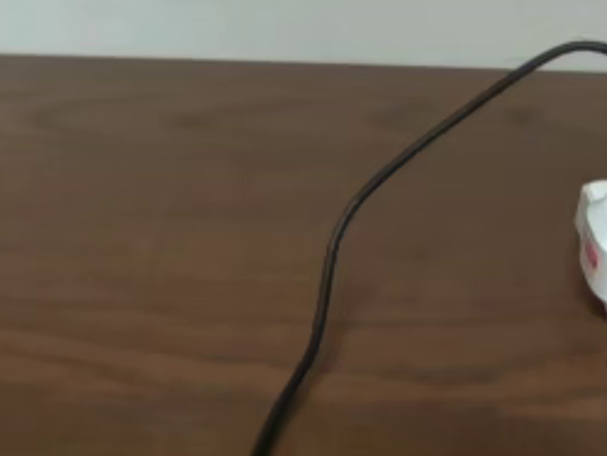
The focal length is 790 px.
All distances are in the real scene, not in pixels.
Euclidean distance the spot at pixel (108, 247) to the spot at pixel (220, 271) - 6.4 cm
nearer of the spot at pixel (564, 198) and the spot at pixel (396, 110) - the spot at pixel (564, 198)
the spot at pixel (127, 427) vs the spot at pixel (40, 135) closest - the spot at pixel (127, 427)
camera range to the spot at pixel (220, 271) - 40.2 cm
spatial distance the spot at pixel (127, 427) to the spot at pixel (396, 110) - 30.2 cm
